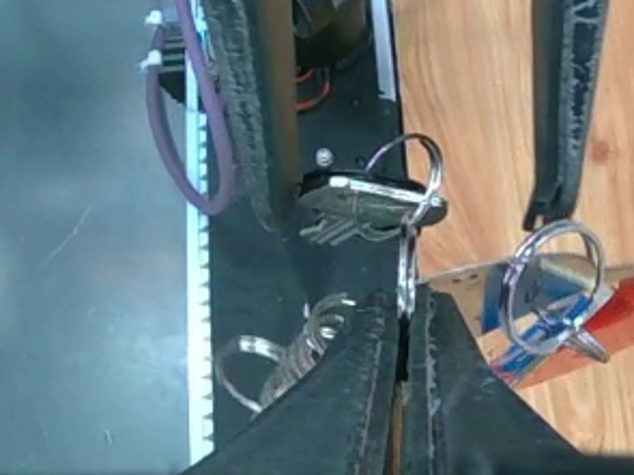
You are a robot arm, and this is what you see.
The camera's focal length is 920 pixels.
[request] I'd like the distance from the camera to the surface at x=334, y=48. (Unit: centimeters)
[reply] 54 cm
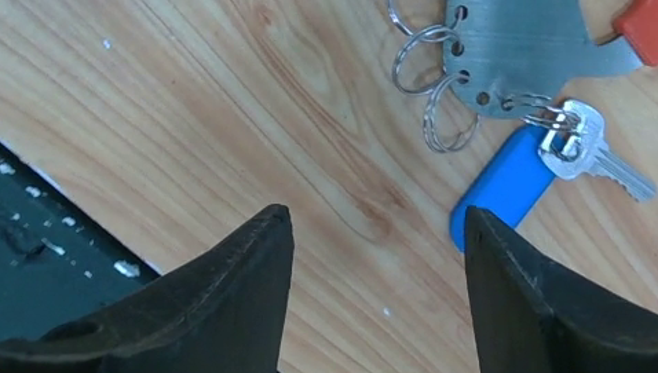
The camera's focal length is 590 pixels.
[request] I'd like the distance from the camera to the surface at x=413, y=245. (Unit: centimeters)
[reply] 19 cm
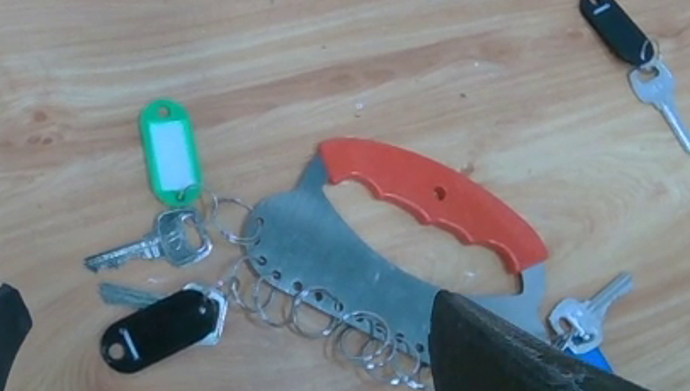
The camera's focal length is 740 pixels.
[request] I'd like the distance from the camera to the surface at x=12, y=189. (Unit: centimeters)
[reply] 28 cm
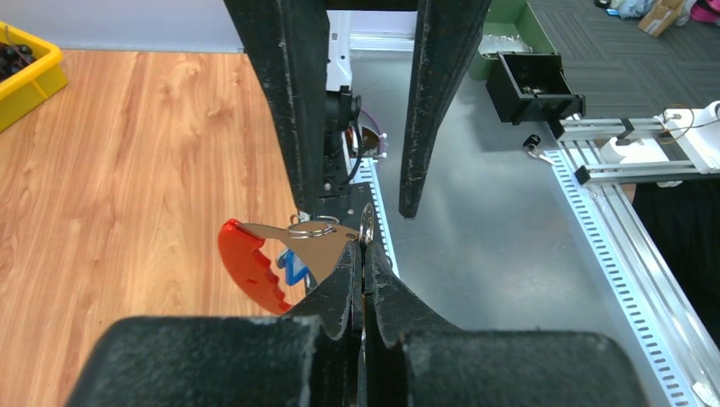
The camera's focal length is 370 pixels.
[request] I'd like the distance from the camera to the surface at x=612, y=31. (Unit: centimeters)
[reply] 266 cm
